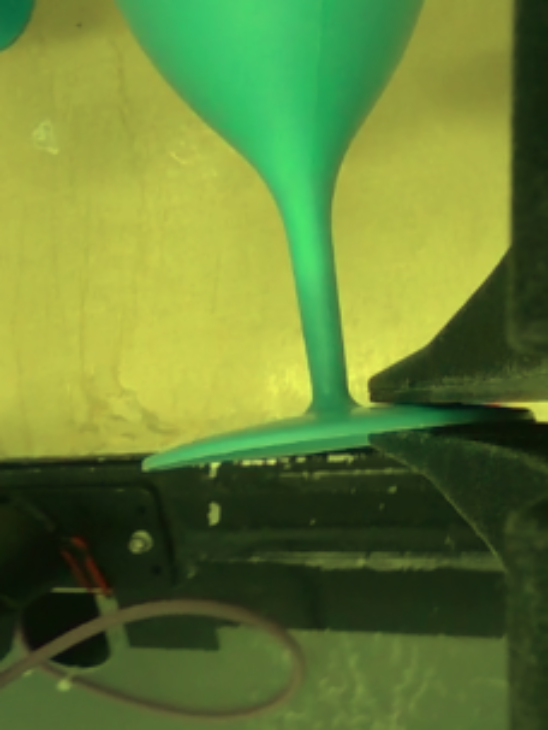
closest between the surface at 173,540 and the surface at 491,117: The surface at 491,117.
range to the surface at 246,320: 37.6 centimetres.
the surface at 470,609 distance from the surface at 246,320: 19.6 centimetres.
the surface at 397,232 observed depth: 33.8 centimetres.
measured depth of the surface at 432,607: 38.1 centimetres.
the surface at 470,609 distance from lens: 37.4 centimetres.
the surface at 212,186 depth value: 36.1 centimetres.
